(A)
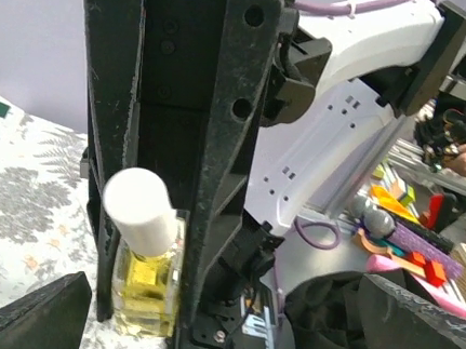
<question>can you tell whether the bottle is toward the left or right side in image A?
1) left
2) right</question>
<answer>1)</answer>
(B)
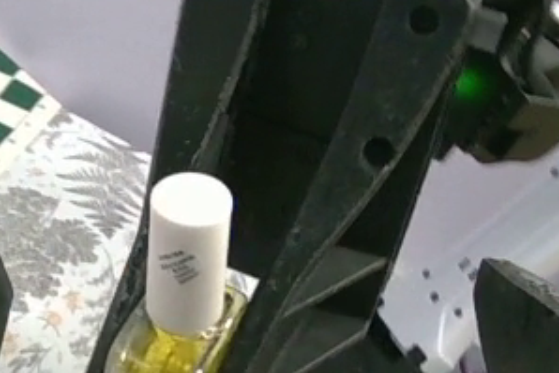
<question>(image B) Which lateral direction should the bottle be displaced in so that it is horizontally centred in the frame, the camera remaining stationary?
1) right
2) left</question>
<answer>1)</answer>
